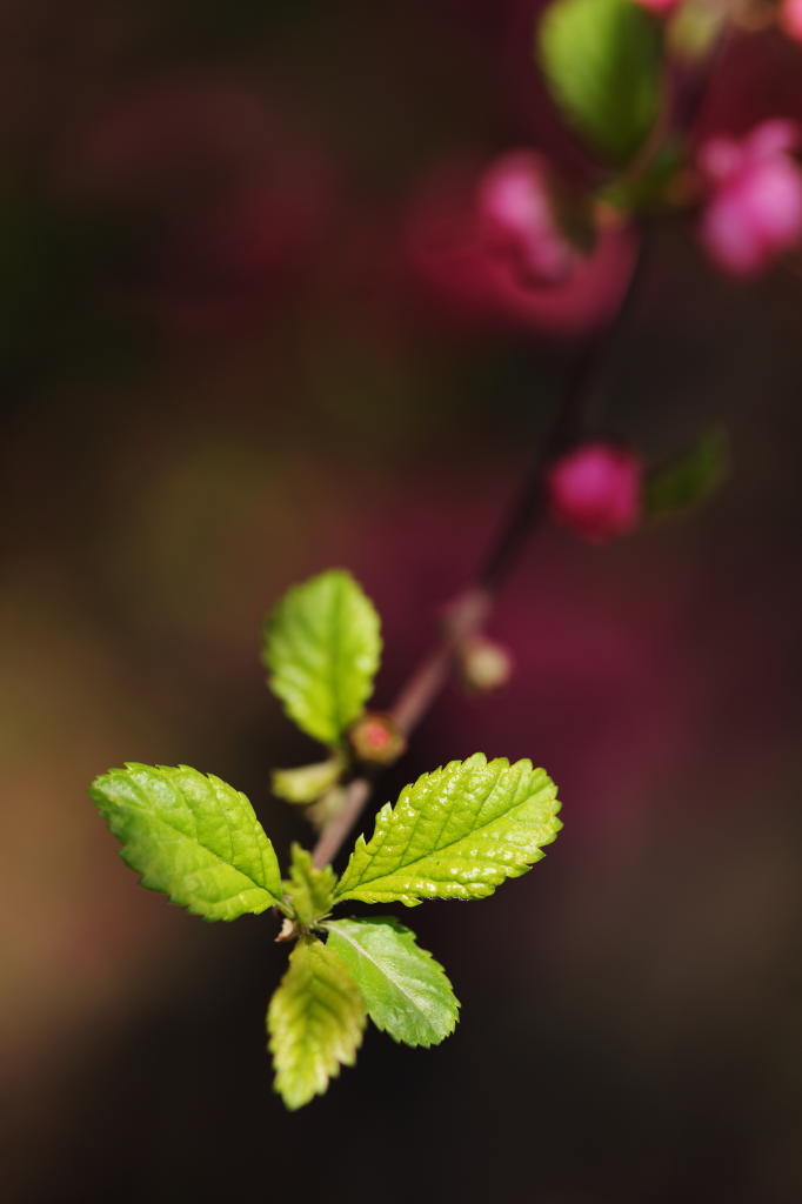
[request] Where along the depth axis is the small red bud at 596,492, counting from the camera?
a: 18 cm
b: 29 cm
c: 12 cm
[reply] a
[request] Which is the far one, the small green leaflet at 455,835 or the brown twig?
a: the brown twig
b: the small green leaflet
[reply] a
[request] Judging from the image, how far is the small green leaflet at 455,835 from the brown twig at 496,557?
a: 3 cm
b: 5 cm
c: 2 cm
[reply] b
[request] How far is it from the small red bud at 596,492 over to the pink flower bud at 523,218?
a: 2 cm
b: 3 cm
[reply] b
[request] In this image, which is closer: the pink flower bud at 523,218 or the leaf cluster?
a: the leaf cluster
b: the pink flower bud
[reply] a
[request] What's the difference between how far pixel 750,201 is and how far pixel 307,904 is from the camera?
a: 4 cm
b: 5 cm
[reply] a
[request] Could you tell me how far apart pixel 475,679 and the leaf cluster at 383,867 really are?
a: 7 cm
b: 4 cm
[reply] b
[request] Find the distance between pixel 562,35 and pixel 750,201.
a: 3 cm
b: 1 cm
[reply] a
